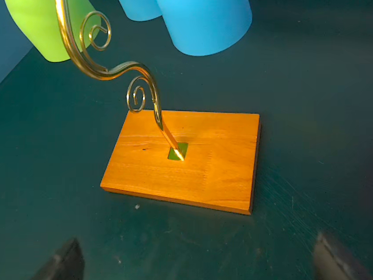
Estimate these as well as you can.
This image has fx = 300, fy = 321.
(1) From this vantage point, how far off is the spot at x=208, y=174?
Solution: about 15.6 in
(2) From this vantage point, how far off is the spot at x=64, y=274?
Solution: about 3.6 in
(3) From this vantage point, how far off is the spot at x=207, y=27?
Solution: about 9.5 in
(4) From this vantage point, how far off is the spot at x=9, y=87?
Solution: about 26.6 in
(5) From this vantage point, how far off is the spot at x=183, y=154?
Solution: about 16.5 in
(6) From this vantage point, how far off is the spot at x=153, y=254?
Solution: about 15.6 in
